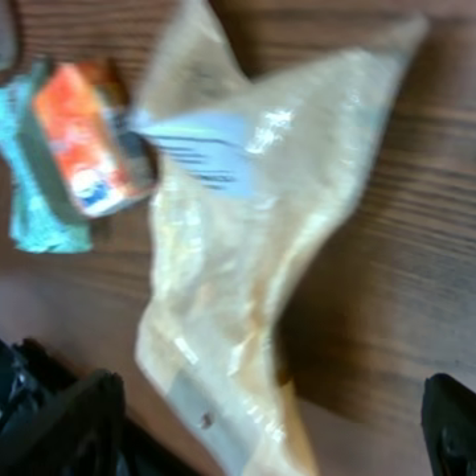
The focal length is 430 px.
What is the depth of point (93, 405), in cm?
7.5
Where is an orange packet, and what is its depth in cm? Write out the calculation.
Position in the image: (78, 103)
Opposite edges: (62, 63), (121, 206)
Apparent size = sqrt((121 - 62)^2 + (206 - 63)^2) = 155 px
Physical size: about 7.6 cm
Depth = focal length * physical size / apparent size = 430 * 7.6 / 155 = 21.1 cm
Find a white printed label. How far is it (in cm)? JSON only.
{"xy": [201, 138], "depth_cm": 16.4}
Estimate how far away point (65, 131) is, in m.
0.225
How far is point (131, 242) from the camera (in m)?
0.281
